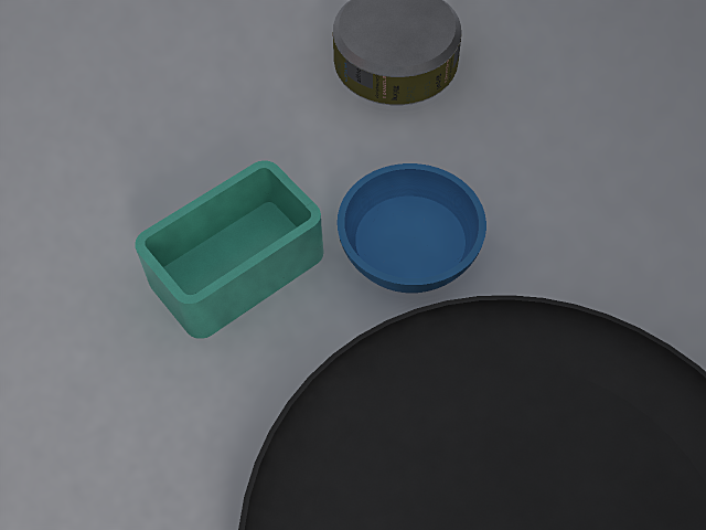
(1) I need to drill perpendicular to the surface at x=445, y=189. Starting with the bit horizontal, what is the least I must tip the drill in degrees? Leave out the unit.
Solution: 18
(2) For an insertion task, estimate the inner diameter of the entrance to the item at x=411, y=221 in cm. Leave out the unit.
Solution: 7.8
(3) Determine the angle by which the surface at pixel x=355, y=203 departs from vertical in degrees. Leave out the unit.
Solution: 16
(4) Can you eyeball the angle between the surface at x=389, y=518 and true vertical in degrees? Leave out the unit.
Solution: 90
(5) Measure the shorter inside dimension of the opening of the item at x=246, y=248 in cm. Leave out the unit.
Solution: 4.7
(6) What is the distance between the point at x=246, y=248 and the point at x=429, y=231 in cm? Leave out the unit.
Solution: 11.0
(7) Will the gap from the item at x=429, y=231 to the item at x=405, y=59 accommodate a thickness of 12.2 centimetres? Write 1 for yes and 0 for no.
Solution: 0
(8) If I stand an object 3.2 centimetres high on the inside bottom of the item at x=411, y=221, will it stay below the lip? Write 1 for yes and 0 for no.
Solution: 0
